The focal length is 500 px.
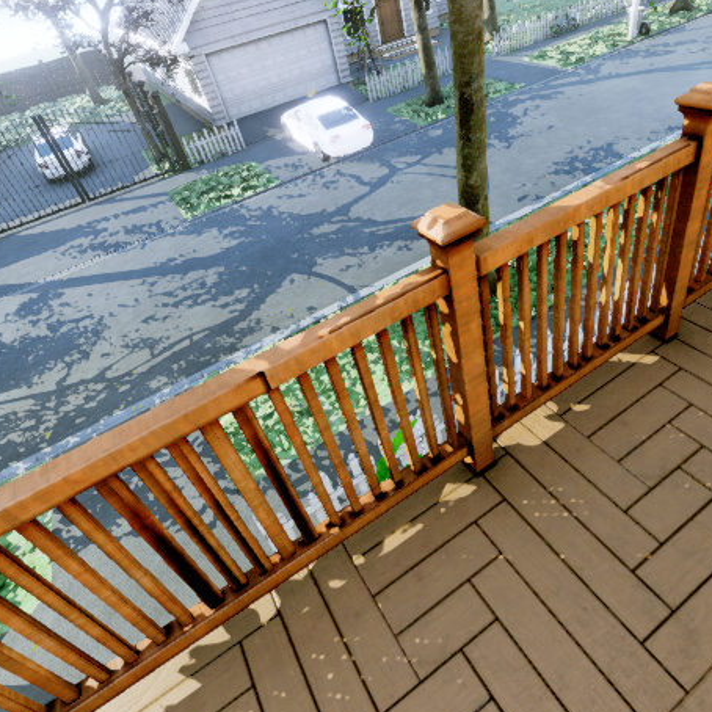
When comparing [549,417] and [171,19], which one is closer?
[549,417]

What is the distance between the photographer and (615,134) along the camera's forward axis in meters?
12.9

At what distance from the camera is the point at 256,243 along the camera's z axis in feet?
41.4

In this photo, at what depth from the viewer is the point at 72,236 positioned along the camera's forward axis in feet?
50.4

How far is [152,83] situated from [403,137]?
22.0 meters

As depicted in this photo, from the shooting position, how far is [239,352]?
31.5ft

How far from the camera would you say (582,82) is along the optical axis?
1645 cm

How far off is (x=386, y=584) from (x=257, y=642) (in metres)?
0.45

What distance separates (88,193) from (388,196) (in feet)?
37.2

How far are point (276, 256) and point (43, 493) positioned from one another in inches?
440

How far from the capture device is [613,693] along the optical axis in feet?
4.62

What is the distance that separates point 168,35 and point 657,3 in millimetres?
22876

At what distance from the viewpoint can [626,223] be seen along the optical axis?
1.67 metres

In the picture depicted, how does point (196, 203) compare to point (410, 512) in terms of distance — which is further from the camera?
point (196, 203)

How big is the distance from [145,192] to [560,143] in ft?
43.6

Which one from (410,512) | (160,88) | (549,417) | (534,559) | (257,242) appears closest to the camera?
(534,559)

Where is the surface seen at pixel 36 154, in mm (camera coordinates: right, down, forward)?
(-11620, -7464, 18654)

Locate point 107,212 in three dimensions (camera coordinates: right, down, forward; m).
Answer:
(-7.84, -4.63, 16.19)

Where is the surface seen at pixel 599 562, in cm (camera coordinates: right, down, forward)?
(79, 66, 164)

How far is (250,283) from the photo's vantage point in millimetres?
11297

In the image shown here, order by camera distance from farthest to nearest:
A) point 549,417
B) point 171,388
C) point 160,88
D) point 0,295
point 160,88 → point 0,295 → point 171,388 → point 549,417

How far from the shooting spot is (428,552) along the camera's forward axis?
5.94 feet

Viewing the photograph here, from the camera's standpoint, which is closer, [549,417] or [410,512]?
[410,512]
